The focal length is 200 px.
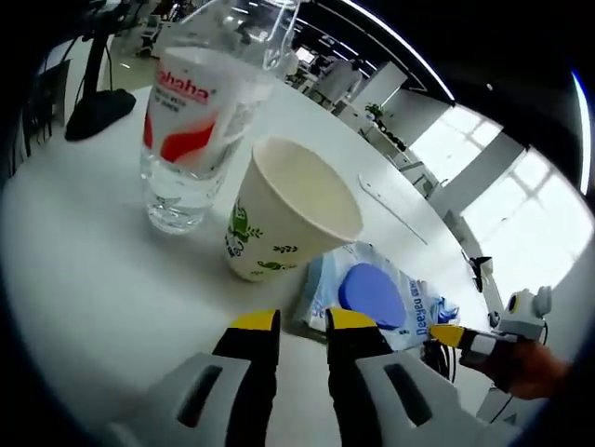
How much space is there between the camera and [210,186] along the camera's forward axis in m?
0.097

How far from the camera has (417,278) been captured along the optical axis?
314mm

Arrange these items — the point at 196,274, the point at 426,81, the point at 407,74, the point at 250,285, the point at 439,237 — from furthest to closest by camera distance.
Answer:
the point at 407,74 → the point at 426,81 → the point at 439,237 → the point at 250,285 → the point at 196,274

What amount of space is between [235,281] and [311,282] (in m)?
0.061

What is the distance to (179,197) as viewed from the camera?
91 millimetres

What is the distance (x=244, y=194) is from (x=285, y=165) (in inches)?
1.34

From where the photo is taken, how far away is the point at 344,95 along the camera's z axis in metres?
2.261

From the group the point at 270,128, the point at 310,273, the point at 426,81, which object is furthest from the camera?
the point at 426,81

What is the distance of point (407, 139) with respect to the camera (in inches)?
164.96

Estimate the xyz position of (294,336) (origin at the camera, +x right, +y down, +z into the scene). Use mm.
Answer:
(-7, 85, 129)

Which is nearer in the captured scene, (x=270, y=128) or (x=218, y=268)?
(x=218, y=268)

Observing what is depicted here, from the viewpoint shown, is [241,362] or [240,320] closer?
[241,362]

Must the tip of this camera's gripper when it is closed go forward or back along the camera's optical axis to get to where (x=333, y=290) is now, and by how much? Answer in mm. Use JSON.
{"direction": "forward", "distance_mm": 43}

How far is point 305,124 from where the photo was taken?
1.461 ft

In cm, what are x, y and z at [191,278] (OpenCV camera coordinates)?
(-7.5, 3.7, 11.1)

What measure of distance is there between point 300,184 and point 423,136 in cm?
506.7

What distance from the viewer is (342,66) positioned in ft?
6.183

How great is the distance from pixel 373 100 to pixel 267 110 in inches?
228.12

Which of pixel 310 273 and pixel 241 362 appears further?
pixel 310 273

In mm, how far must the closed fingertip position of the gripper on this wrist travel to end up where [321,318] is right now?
30

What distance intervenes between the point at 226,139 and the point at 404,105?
266.22 inches

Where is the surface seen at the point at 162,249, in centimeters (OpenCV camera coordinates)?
(-9.7, 1.8, 10.9)

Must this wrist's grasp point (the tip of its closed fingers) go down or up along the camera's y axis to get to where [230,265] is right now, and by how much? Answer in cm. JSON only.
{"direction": "up", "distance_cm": 2.0}

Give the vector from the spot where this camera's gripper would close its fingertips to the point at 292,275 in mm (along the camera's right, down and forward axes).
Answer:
(-7, -6, 40)

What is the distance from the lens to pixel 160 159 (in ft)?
0.232

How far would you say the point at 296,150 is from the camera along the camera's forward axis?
0.391 ft

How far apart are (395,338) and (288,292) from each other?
5.47 inches
